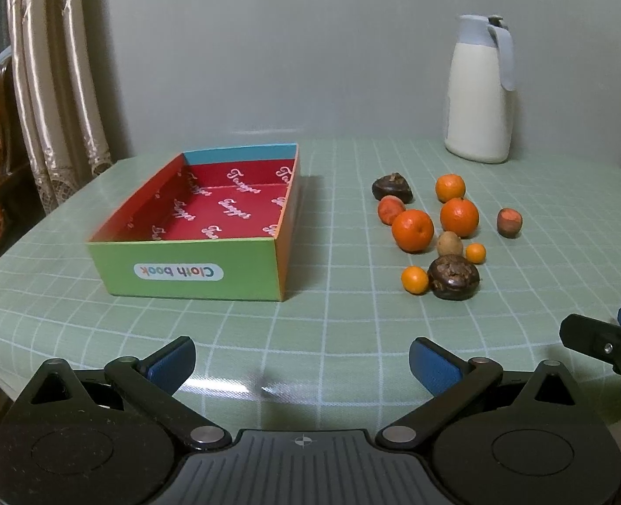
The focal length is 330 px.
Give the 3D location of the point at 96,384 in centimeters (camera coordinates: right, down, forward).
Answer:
(-6.3, 3.8, 7.6)

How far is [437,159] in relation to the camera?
51.6 centimetres

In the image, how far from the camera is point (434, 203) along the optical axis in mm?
377

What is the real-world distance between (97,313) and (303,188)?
29.2 centimetres

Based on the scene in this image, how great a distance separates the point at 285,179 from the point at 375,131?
0.964 ft

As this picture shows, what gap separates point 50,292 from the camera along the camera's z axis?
0.259 metres

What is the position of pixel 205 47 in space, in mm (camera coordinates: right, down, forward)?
(-212, -425, 557)

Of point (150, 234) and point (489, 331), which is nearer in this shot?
point (489, 331)

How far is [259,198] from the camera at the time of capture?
40.2 cm

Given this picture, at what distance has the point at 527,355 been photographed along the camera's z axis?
18.1cm

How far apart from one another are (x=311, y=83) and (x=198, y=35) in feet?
0.861

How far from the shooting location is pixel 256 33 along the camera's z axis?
537mm

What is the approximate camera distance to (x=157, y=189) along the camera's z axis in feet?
1.149

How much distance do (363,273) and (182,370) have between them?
0.615 ft

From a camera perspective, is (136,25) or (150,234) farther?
(136,25)

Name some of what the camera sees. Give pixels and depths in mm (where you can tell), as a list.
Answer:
- open cardboard box (199, 239)
- white jug (477, 94): 440 mm
- green checked tablecloth (335, 331): 220 mm

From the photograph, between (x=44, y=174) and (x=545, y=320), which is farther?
(x=44, y=174)

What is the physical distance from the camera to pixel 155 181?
344mm
